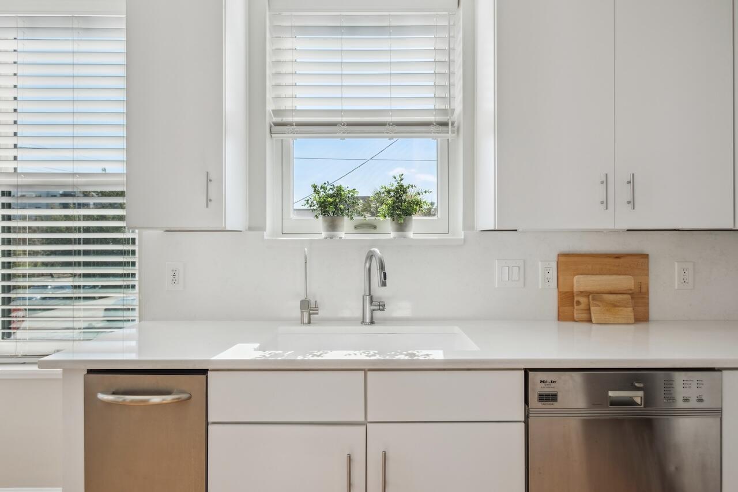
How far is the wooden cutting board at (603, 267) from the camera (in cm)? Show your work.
Opposite edges: (556, 287), (648, 287)
Physical size ≈ 39.9 cm
Apparent size = 648 - 556 = 92 px
Focal length ≈ 410 px
Distance from the camera = focal length · physical size / apparent size = 410 · 39.9 / 92 = 177.8 cm
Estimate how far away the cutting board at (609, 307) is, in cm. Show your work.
Opposite edges: (590, 309), (633, 309)
Physical size ≈ 18.6 cm
Apparent size = 633 - 590 = 43 px
Distance from the camera = focal length · physical size / apparent size = 410 · 18.6 / 43 = 177.3 cm
